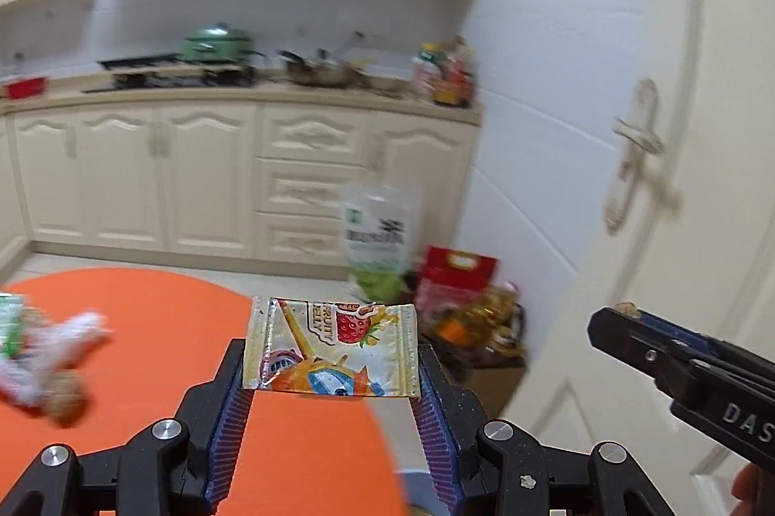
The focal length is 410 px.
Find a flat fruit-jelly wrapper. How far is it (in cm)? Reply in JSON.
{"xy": [331, 348], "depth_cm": 10.9}
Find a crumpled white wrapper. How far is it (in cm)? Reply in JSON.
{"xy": [61, 349], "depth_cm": 30.4}
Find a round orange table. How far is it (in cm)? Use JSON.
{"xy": [135, 381], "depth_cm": 31.1}
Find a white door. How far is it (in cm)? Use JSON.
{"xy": [650, 162], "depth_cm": 46.6}
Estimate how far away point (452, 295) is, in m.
1.249
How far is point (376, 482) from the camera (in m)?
0.263
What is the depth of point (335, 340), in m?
0.110
